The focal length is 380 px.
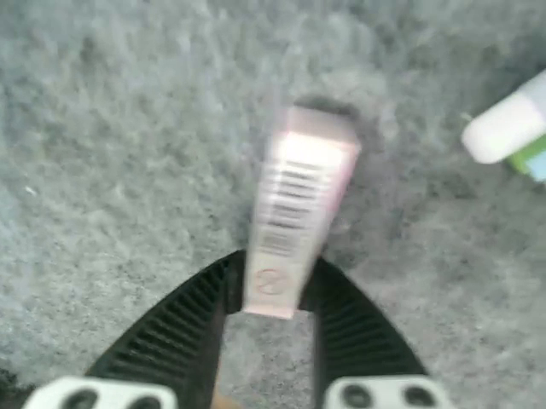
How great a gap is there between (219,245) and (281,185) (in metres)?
0.037

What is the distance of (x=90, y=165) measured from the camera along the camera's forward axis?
106mm

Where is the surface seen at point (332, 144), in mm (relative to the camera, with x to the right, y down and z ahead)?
(11, -14, 85)

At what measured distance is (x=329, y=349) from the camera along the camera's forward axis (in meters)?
0.091

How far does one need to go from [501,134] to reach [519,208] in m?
0.031

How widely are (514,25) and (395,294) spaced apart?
0.083 meters

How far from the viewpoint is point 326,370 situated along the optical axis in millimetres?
85

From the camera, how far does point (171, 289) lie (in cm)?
13.3

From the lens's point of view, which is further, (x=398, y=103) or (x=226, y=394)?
(x=226, y=394)

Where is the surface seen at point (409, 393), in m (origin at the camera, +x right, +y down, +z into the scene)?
(0.026, 0.037, 0.077)

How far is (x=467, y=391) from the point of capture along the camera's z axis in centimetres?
15.7

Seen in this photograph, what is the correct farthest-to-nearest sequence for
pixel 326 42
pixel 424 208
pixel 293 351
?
pixel 293 351 > pixel 424 208 > pixel 326 42

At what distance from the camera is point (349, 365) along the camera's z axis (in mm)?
86

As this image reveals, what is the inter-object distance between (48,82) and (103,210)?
0.125 feet

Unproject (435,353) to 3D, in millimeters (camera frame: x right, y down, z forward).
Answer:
(58, 55, 144)

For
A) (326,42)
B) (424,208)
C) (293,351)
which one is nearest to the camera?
(326,42)

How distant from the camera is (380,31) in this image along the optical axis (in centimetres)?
8.2

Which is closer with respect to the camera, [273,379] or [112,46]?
[112,46]

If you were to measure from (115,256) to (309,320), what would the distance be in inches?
2.75

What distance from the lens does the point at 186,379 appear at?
0.081 m

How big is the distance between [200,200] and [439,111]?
2.63 inches

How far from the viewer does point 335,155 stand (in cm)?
8.7
